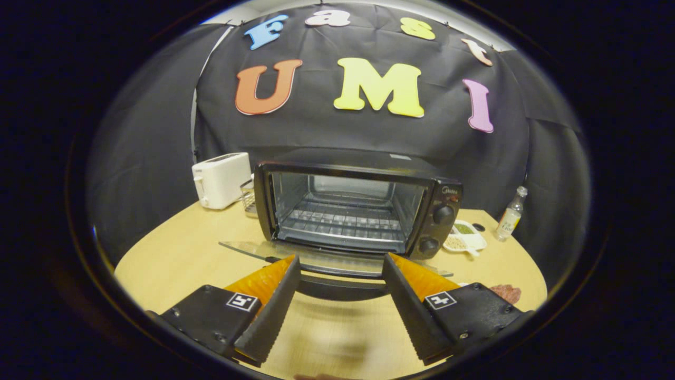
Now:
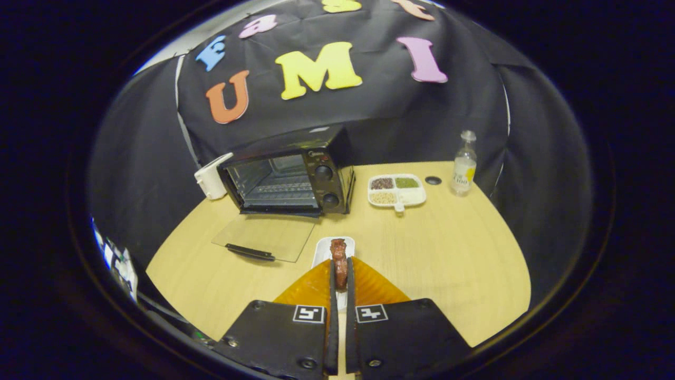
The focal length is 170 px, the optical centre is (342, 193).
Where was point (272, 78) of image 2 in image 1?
[328, 79]
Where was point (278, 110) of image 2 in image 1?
[322, 117]
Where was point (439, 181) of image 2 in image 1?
[482, 229]
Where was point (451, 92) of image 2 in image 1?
[489, 142]
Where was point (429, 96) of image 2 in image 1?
[473, 143]
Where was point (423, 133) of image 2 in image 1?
[462, 178]
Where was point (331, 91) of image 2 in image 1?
[391, 114]
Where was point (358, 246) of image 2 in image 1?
hidden
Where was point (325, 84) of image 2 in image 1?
[386, 105]
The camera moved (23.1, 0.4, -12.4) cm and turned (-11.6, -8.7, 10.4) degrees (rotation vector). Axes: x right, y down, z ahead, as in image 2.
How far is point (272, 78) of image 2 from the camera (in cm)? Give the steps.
Match in image 1: (328, 79)
Lens distortion: too large to triangulate
Estimated depth ~ 53.3 cm
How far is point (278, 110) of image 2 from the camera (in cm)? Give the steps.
Match in image 1: (322, 117)
Lens distortion: too large to triangulate
Estimated depth ~ 62.1 cm
